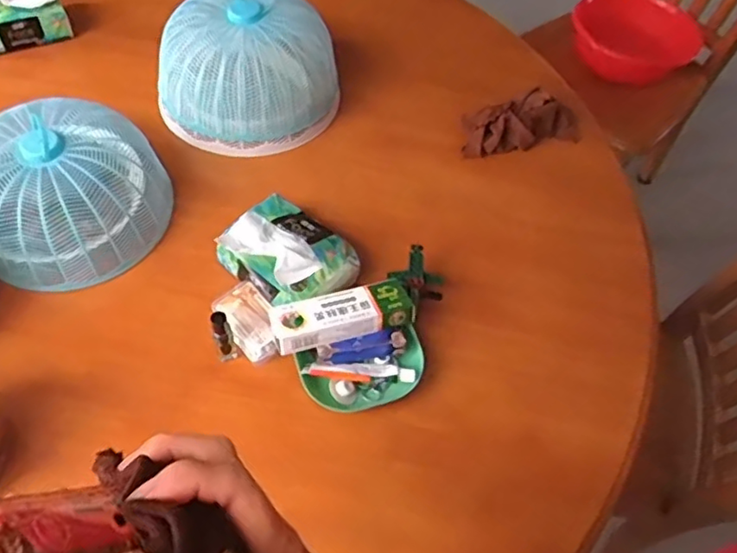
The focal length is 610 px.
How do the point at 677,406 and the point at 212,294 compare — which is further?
the point at 677,406

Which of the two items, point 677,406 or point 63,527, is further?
point 677,406

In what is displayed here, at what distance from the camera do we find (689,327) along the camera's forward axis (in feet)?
3.431

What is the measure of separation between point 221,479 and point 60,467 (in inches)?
14.87

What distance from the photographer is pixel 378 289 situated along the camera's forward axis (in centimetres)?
63.3

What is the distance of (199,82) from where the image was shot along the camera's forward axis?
0.725 m

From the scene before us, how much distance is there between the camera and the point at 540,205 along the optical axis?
780mm

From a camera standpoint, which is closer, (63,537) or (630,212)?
(63,537)

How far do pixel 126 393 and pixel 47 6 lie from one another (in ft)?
1.942

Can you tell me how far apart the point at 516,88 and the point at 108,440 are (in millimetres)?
720

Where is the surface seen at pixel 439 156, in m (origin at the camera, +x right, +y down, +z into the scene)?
(0.092, -0.157, 0.811)

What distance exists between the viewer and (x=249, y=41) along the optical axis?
728 millimetres

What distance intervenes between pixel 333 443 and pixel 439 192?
0.357 meters

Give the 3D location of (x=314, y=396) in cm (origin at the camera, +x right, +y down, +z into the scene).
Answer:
(-5.5, 11.9, 60.7)

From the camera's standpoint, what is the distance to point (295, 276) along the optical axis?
0.624 meters

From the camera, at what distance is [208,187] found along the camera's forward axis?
0.756 m

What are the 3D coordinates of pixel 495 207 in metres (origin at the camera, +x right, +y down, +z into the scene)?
(0.159, -0.087, 0.783)

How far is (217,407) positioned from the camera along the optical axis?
23.76 inches

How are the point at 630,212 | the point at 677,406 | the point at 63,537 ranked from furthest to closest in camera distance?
1. the point at 677,406
2. the point at 630,212
3. the point at 63,537

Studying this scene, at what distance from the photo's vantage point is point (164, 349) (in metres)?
0.634

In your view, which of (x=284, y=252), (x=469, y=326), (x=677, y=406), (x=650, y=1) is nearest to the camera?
(x=284, y=252)

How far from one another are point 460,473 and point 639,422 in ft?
0.645

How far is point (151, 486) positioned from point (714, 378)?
96.5 cm
